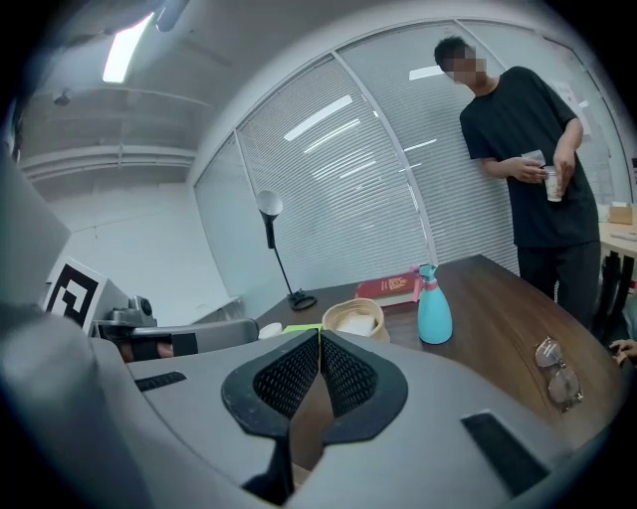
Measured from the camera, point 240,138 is 108.8 centimetres away.
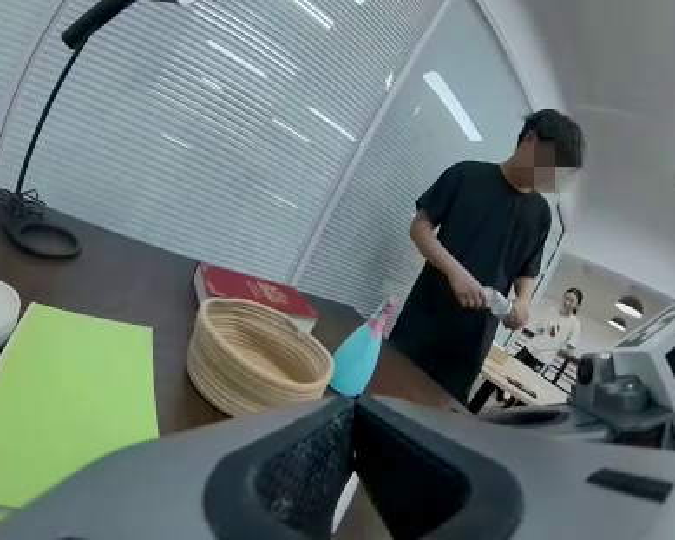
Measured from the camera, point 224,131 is 68.1 centimetres away.
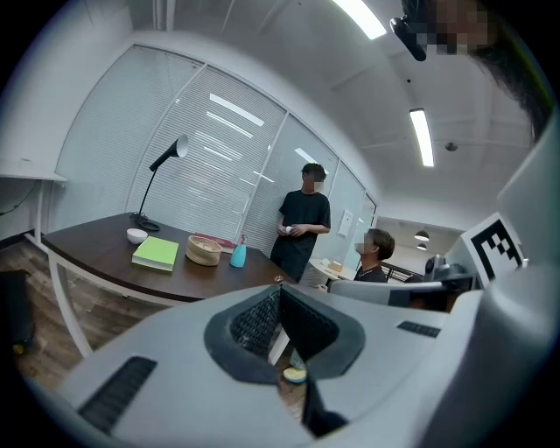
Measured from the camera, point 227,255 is 82.4 centimetres away.
